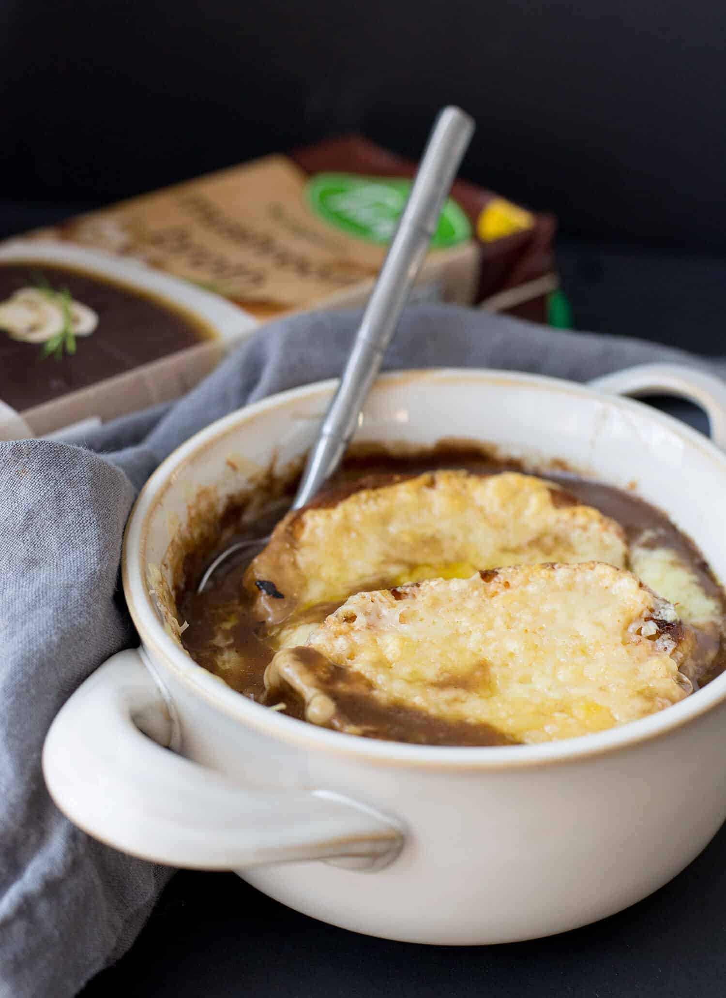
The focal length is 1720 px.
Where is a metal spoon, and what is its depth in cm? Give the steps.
Location: (381, 310)
Endpoints: (201, 590), (464, 115)
Size in pixels = sqrt((464 - 201)**2 + (590 - 115)**2) = 543 px
Physical size ~ 14.3 cm
Distance = focal length * physical size / size in pixels = 1720 * 14.3 / 543 = 45.3 cm
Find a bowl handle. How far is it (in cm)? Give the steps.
Location: (187, 791)
Endpoints: (49, 733), (385, 865)
Size in pixels = sqrt((385 - 49)**2 + (865 - 733)**2) = 361 px
Physical size ~ 6.9 cm
Distance = focal length * physical size / size in pixels = 1720 * 6.9 / 361 = 32.9 cm
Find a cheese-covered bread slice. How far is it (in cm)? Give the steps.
Location: (493, 656)
Endpoints: (265, 673), (694, 641)
Size in pixels = sqrt((694 - 265)**2 + (673 - 641)**2) = 430 px
Physical size ~ 9.0 cm
Distance = focal length * physical size / size in pixels = 1720 * 9.0 / 430 = 36.0 cm
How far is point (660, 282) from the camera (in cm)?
66.0
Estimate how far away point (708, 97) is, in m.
0.634
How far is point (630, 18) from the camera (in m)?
0.619
